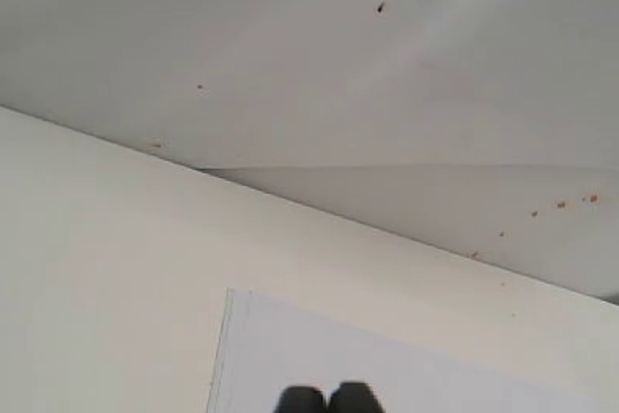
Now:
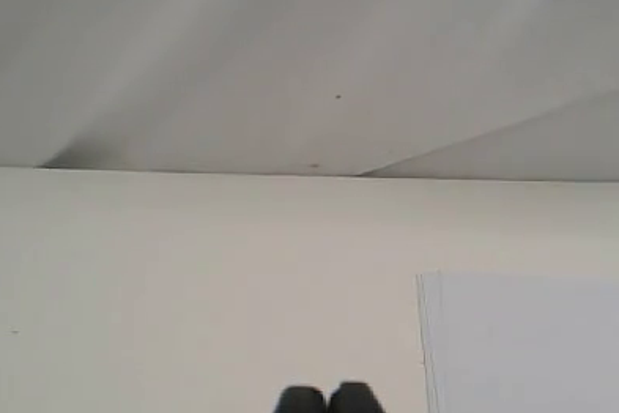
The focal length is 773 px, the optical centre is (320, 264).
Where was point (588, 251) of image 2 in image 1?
[392, 307]
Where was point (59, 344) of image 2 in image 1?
out of view
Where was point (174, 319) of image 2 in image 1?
out of view
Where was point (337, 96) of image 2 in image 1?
[200, 87]
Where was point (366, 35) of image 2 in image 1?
[244, 37]
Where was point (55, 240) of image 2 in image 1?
out of view
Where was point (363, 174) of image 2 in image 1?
[204, 169]
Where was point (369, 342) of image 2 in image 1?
[163, 350]
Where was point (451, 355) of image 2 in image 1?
[240, 381]
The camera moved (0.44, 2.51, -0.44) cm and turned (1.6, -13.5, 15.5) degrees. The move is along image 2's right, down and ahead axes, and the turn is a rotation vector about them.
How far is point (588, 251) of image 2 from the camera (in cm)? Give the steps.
Same point in image 1: (392, 307)
Lens distortion: small
Without the rotation = (392, 307) rotated by (-1.6, 13.5, -15.5) degrees = (594, 284)
Shift in y = 284 - 251 = 33 px
Pixels from centre = 284 - 264 = 20 px
Depth = (focal length · move down - pixels from centre · move ahead) / shift = (773 · 2.51 - 20 · (-0.44)) / 33 = (1940.23 - (-8.8)) / 33 = 1949.03 / 33 = 59.1 cm
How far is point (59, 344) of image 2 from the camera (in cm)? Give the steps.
Same point in image 1: out of view, so can't triangulate
Depth by eye ≈ 47.0 cm
